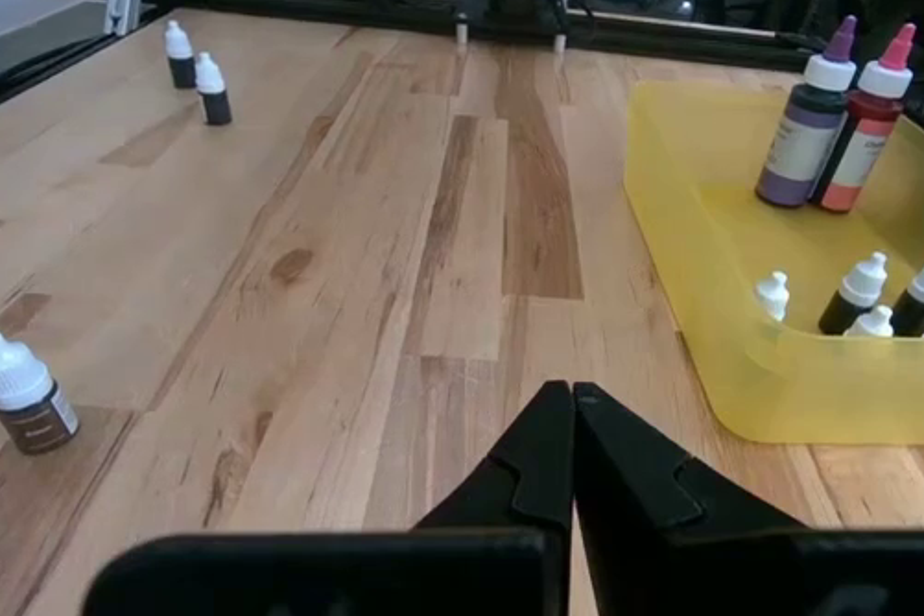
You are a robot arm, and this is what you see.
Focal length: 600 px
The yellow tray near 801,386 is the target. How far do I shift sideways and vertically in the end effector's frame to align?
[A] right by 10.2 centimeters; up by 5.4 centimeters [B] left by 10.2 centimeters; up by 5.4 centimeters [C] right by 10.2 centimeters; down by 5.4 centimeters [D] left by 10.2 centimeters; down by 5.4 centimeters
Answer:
C
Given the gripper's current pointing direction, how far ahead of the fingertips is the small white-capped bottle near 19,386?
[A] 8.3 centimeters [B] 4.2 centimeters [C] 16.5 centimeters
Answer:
A
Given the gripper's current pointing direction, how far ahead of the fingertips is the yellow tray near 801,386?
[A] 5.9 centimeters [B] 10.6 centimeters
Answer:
B
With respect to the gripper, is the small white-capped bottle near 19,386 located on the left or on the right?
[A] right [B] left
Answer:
B
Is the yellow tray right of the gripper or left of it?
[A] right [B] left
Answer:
A
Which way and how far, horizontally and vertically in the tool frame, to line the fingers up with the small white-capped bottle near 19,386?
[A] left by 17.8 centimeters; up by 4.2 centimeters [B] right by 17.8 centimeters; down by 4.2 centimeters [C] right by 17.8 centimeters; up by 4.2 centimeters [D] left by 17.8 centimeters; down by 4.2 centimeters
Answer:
D
